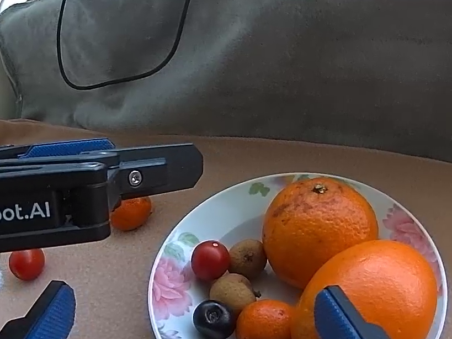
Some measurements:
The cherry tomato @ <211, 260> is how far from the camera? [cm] About 20.1 centimeters.
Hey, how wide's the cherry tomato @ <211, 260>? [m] About 0.025 meters.
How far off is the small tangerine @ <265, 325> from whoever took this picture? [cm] About 15.6 centimeters.
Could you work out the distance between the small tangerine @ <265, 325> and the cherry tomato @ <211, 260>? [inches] About 2.2 inches.
